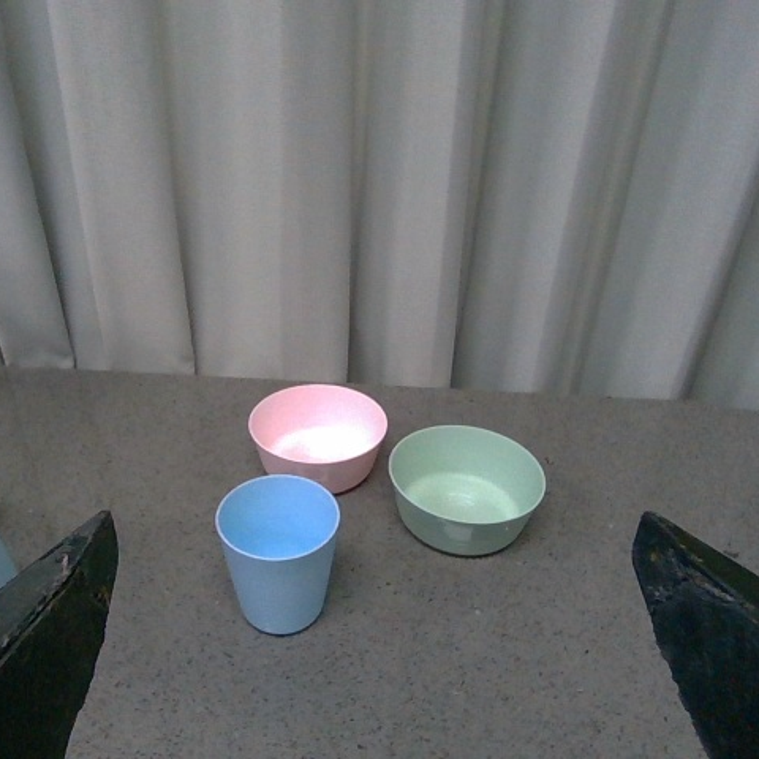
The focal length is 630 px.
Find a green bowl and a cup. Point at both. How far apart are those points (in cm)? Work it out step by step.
Green bowl: at (470, 486), depth: about 53.3 cm
Cup: at (275, 521), depth: about 43.5 cm
Offset across the image: about 15.9 cm
Depth offset = 53.3 - 43.5 = 9.8 cm
Distance = sqrt(offset across the image^2 + depth offset^2) = sqrt(15.9^2 + 9.8^2) = 18.7 cm
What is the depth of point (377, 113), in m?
0.57
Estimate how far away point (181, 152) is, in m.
0.59
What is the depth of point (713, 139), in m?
0.55
